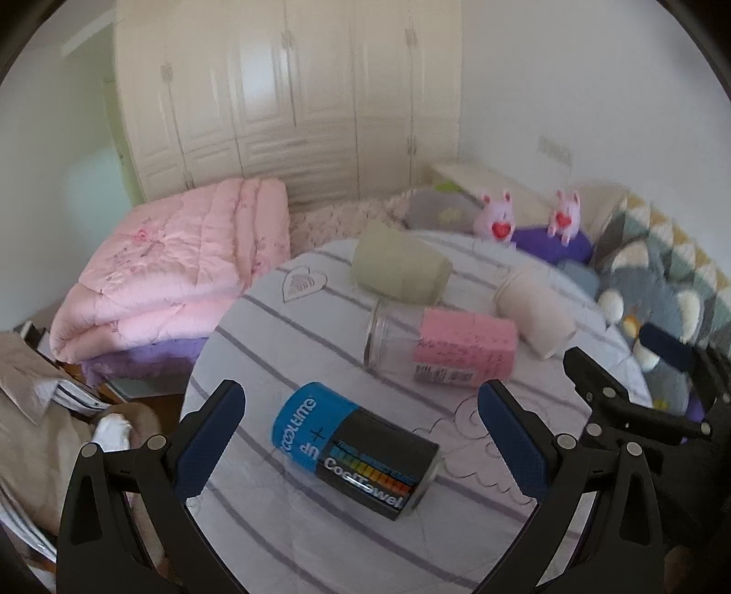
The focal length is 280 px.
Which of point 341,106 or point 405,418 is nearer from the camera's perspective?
point 405,418

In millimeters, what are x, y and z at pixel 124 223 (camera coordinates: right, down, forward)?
(-1216, -404, 1044)

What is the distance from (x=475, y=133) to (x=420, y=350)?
6.409 feet

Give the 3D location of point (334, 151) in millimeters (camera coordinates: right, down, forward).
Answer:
(-167, -1009, 1716)

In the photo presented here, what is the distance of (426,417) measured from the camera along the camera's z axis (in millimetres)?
231

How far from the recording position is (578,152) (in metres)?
0.852

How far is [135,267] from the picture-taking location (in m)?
0.705

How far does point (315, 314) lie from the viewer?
0.329 metres

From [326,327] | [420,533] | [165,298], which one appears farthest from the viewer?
[165,298]

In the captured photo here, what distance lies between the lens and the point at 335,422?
17.4 cm

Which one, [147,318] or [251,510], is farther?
[147,318]

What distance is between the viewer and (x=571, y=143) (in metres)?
0.865

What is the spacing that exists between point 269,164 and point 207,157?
448 mm

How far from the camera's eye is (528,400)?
230 millimetres

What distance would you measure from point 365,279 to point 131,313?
2.551 ft

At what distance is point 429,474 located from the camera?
0.147 m

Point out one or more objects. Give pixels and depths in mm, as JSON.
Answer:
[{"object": "pink sleeve", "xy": [441, 350], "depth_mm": 221}, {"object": "green cup", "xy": [400, 270], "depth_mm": 308}, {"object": "folded pink quilt", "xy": [169, 270], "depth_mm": 695}, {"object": "round table", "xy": [283, 526], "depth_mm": 160}, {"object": "white paper cup", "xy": [532, 313], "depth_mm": 256}]

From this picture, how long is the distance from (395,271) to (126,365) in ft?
3.309
